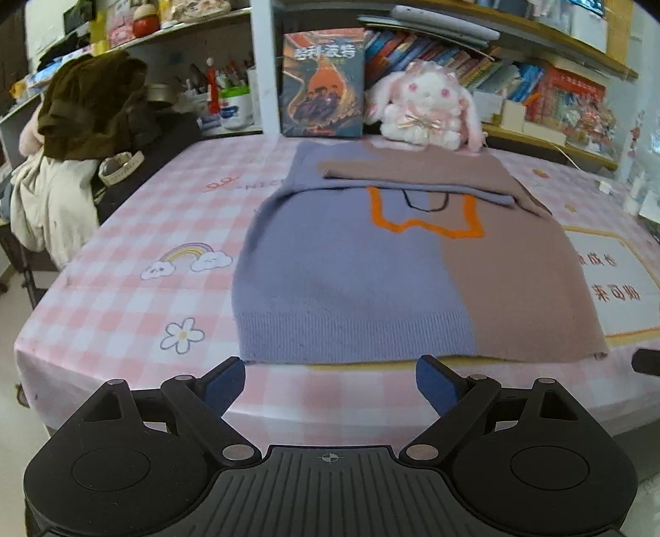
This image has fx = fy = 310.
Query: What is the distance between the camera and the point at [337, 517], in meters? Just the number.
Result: 0.040
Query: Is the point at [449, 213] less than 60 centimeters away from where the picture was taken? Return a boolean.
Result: true
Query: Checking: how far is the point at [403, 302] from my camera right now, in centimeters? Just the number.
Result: 24.2
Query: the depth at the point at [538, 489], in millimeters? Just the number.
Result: 39
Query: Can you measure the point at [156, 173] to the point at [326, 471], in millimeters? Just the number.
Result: 602
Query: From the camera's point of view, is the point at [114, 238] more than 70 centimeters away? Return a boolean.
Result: false
